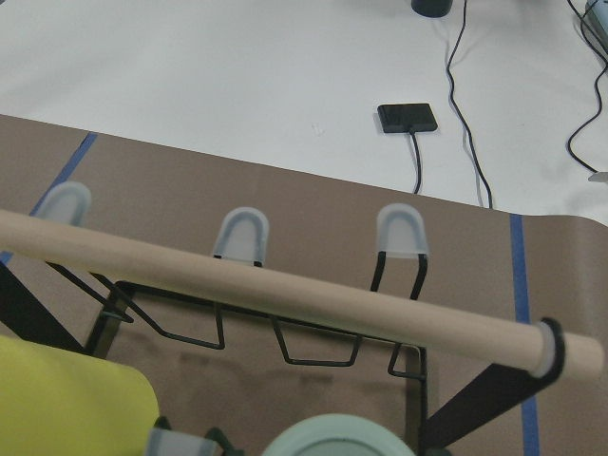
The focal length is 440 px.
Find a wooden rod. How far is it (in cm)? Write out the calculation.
Pixel: (490, 339)
Edges: (265, 312), (273, 272)
Span in pixels = √((273 − 265)² + (312 − 272)²) = 41 px
Physical span ≈ 1.3 cm
Distance = focal length × physical span ÷ span in pixels = 440 × 1.3 ÷ 41 = 14.0 cm
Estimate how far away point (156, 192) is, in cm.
39.1
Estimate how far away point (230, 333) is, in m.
0.318
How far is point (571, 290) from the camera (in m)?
0.347
